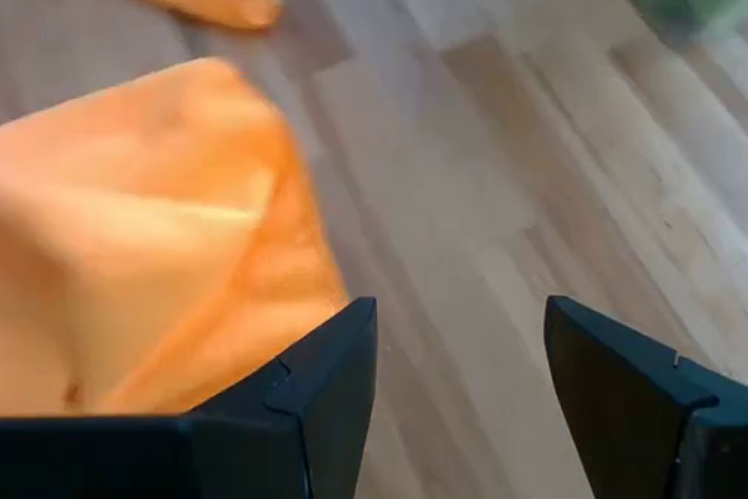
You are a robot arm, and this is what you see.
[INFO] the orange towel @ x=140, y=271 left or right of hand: Left.
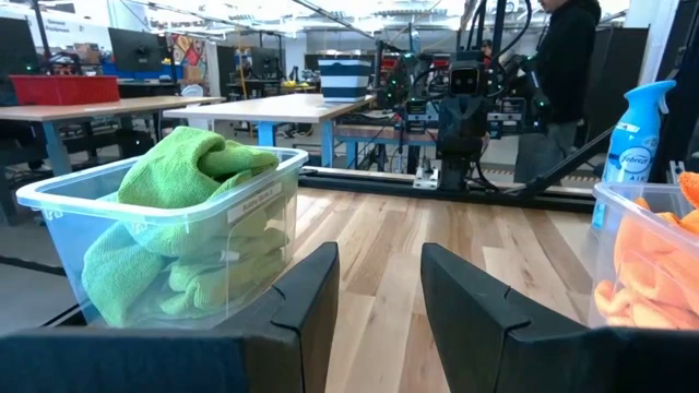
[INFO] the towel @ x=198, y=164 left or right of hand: Left.
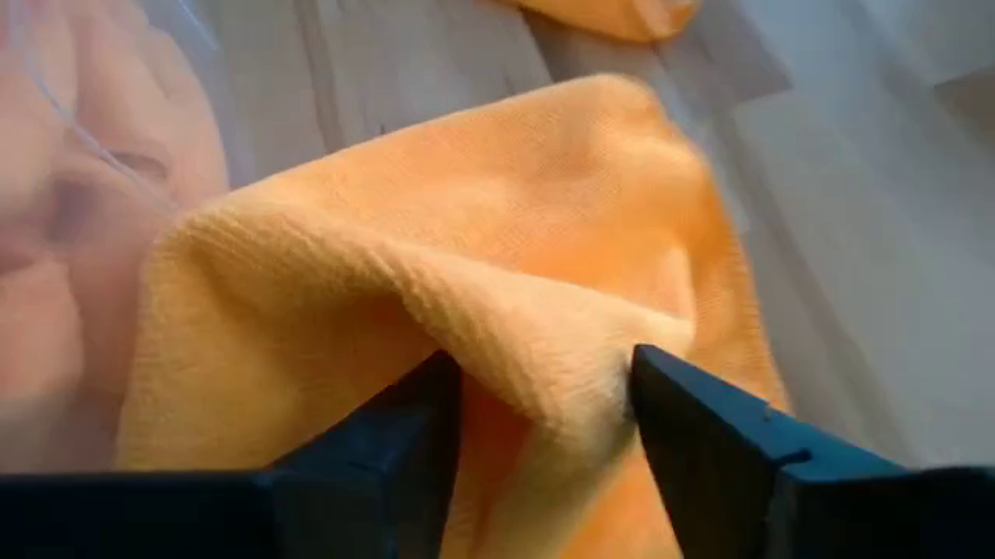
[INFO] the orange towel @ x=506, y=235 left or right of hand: Left.
